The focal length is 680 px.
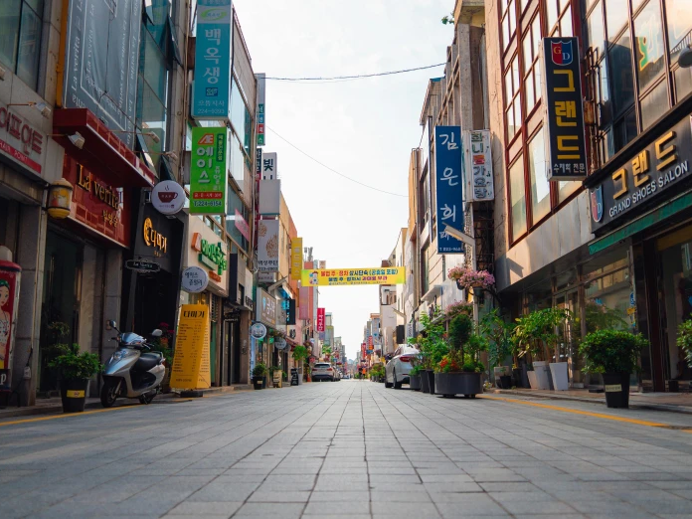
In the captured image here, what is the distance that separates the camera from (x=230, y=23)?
72.6ft

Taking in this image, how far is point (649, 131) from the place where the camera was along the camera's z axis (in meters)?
12.2

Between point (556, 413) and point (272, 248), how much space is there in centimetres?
3203

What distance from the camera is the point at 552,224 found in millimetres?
18514

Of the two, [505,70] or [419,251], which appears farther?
[419,251]

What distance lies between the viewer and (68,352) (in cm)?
1089

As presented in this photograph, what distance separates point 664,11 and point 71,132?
36.4 feet

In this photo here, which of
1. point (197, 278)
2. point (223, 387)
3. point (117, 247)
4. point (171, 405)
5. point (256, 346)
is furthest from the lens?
point (256, 346)

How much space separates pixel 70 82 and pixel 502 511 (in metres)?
12.0

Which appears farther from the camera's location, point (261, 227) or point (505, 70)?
point (261, 227)

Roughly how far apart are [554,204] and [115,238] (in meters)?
11.6

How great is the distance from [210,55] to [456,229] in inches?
452

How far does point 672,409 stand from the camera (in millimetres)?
9665

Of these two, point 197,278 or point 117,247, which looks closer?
point 117,247

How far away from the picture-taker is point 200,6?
22616 mm

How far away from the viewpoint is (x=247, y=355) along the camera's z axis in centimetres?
3348

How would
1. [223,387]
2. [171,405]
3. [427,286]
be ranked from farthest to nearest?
[427,286] → [223,387] → [171,405]

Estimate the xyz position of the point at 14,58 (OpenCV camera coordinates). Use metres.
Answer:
(-5.43, -3.30, 11.08)

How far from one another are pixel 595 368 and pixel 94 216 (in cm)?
1020

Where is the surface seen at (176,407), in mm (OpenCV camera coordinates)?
(-3200, 2787, 12780)

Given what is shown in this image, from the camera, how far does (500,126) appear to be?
2516 cm

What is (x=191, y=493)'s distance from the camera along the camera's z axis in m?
3.73

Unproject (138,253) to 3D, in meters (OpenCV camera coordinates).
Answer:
(-5.15, -0.16, 16.82)
